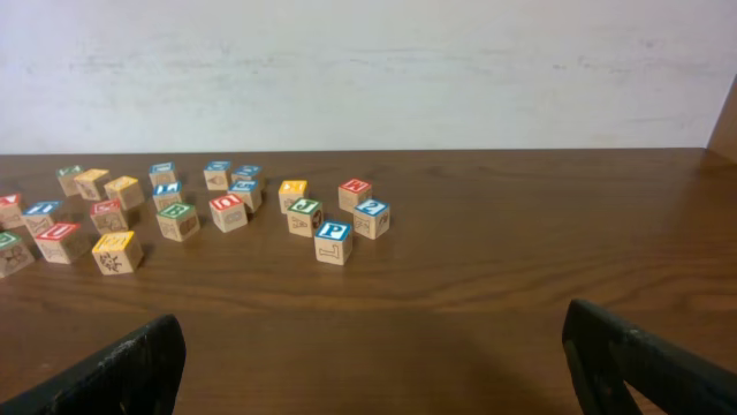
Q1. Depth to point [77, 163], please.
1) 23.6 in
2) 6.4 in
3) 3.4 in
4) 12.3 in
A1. 1

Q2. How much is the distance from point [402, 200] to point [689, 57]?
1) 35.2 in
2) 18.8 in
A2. 2

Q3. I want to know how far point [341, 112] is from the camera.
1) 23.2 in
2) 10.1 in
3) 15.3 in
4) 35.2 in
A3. 1

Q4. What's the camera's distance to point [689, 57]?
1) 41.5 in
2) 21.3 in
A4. 2

